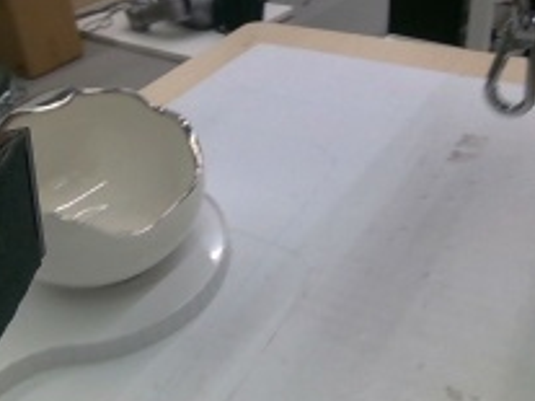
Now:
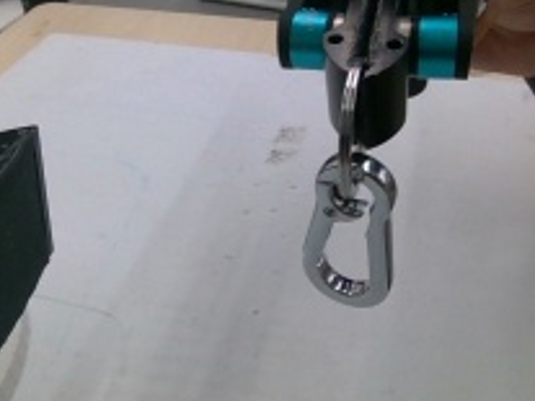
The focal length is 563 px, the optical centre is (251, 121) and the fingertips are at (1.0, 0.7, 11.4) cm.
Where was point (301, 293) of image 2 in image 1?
[471, 268]
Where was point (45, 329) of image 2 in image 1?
[243, 255]
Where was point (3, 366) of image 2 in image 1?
[211, 270]
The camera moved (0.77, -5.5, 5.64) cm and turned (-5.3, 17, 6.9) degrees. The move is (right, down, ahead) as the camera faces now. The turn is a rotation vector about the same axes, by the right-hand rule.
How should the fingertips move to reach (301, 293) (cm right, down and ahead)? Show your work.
In image 1: (471, 268)
Lens distortion: small
With the camera's turn undone = (471, 268) rotated by (5.3, -17, -6.9) degrees = (303, 190)
Disparity in y = 190 − 293 = -103 px
Pixels from centre = 190 − 121 = 69 px
Depth = (focal length × move down − pixels from centre × move ahead) ÷ disparity = (563 × (-5.5) − 69 × 5.64) ÷ (-103) = (-3096.5 − 389.16) ÷ (-103) = -3485.66 ÷ (-103) = 33.8 cm
Right of the camera = (x − centre x) × depth ÷ focal length = (301 − 251) × 33.8 ÷ 563 = 3.0 cm
Down from the camera = (y − centre y) × depth ÷ focal length = (293 − 121) × 33.8 ÷ 563 = 10.3 cm
From the fingertips = (right, down, depth) − fingertips = (3.0, 10.3, 33.8) − (1.0, 0.7, 11.4) = (2.0, 9.6, 22.4) cm
Between the fingers? no
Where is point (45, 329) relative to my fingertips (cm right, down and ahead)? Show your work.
In image 1: (243, 255)
Lens distortion: small
With the camera's turn undone = (243, 255) rotated by (5.3, -17, -6.9) degrees = (86, 216)
Disparity in y = 216 − 329 = -113 px
Pixels from centre = 216 − 121 = 95 px
Depth = (focal length × move down − pixels from centre × move ahead) ÷ disparity = (563 × (-5.5) − 95 × 5.64) ÷ (-113) = (-3096.5 − 535.8) ÷ (-113) = -3632.3 ÷ (-113) = 32.1 cm
Right of the camera ≈ -11.9 cm
Down from the camera ≈ 12.0 cm
From the fingertips = (right, down, depth) − fingertips = (-11.9, 12.0, 32.1) − (1.0, 0.7, 11.4) = (-12.9, 11.3, 20.7) cm
Between the fingers? no
